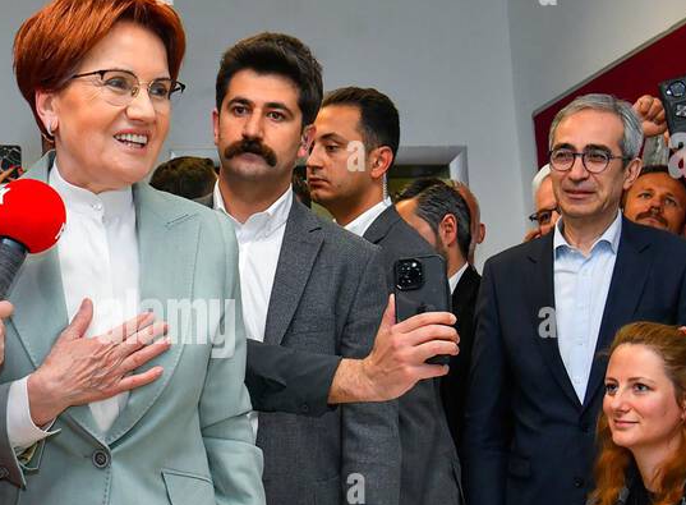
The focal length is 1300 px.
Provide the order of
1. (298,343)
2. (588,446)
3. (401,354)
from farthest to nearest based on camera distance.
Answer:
(588,446) → (298,343) → (401,354)

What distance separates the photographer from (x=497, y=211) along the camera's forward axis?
6.42 meters

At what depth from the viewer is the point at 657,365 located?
102 inches

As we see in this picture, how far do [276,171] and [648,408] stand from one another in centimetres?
92

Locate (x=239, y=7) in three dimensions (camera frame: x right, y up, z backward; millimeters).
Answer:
(-489, 1135, -6179)

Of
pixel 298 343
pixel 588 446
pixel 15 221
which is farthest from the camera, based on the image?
pixel 588 446

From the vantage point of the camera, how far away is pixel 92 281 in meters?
1.85

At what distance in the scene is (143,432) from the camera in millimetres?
1731

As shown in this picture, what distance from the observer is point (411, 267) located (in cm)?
275

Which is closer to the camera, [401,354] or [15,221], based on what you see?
[15,221]

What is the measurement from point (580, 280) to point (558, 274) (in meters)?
0.06

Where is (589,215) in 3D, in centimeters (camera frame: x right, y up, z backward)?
(60, 8, -332)

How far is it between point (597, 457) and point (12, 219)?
1619 millimetres

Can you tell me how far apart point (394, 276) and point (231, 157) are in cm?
44

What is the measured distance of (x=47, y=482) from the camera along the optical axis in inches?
67.0

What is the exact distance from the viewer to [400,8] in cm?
644

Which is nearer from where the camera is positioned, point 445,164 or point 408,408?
point 408,408

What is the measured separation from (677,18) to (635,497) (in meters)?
2.89

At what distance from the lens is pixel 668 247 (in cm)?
328

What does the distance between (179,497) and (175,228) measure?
41 centimetres

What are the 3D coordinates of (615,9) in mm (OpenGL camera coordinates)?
(1085, 971, -5605)

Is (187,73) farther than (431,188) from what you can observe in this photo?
Yes

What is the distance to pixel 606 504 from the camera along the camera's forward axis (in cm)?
260
